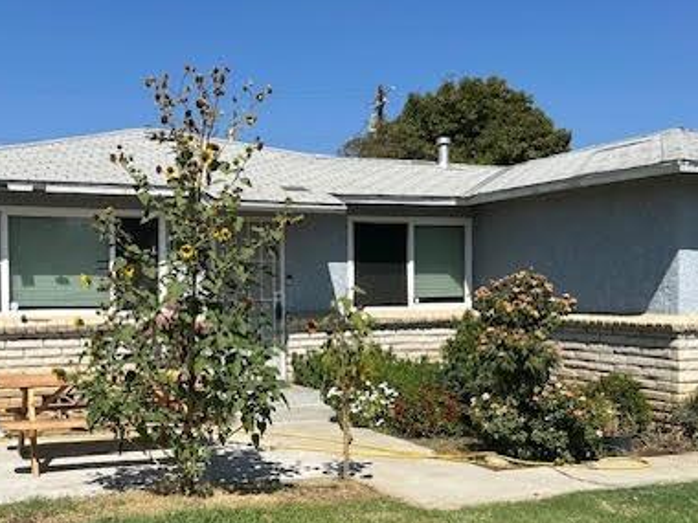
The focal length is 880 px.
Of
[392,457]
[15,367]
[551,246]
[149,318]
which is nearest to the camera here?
[149,318]

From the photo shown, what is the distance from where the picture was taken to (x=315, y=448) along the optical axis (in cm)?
922

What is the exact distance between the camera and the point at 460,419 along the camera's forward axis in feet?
33.4

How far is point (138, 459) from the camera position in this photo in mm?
8339

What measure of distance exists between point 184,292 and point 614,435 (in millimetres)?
5115

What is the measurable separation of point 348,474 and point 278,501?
1.25 meters

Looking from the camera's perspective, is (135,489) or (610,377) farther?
(610,377)

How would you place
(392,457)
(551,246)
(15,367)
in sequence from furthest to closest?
(551,246), (15,367), (392,457)

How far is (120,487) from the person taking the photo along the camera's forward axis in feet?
23.7

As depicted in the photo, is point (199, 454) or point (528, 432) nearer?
point (199, 454)

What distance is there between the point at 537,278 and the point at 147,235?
5.47 metres

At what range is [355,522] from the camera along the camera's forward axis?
6121mm

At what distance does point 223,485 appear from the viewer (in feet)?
24.1

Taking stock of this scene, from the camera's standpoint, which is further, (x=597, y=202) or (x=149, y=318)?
(x=597, y=202)

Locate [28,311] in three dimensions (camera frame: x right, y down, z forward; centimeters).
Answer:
(-418, 64, 1117)

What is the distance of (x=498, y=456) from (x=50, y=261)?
6.27 metres

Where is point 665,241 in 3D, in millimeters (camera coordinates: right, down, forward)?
(3702, -224, 10750)

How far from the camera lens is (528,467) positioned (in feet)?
28.2

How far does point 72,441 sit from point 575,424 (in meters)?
5.11

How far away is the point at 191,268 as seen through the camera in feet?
22.0

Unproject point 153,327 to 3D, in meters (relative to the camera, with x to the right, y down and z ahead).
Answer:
(-1.49, 0.50, 6.58)

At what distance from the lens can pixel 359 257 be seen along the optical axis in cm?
1384

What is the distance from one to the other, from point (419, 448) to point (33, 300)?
544cm
